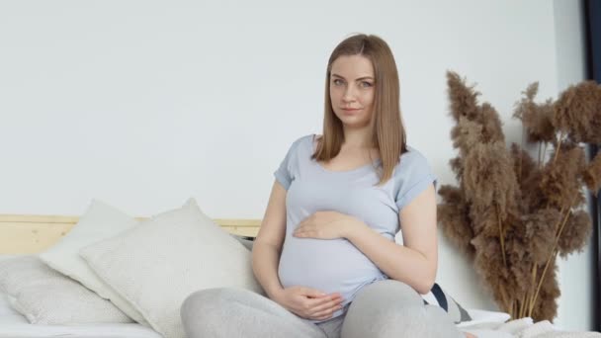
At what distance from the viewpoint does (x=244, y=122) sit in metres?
2.98

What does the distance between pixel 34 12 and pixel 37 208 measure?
2.31 feet

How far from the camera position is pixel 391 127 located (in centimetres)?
186

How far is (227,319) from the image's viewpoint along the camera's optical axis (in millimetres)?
1454

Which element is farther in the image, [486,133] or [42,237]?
[486,133]

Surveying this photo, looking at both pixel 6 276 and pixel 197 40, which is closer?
pixel 6 276

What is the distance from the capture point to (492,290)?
3.32 meters

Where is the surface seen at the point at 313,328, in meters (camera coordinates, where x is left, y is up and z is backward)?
(-0.03, -0.35, -1.63)

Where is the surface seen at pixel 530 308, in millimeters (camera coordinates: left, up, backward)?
(-1020, -621, -3266)

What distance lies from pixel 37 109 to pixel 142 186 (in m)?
0.47

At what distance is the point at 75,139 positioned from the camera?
2695 mm

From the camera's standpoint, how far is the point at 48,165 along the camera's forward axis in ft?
8.69

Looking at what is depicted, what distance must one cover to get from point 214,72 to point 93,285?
1.17 meters

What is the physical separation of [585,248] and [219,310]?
2646mm

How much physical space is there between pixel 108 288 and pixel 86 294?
0.24 feet

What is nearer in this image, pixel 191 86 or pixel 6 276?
pixel 6 276

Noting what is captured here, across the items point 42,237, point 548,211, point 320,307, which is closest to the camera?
point 320,307

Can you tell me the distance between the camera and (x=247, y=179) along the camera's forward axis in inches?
117

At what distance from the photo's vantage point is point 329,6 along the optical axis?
3230 mm

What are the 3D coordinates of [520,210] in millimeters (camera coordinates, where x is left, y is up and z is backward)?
(-1000, -187, -3348)

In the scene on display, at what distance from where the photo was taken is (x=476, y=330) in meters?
1.93

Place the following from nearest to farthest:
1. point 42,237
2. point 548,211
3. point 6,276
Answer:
1. point 6,276
2. point 42,237
3. point 548,211

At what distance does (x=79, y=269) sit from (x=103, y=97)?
35.0 inches
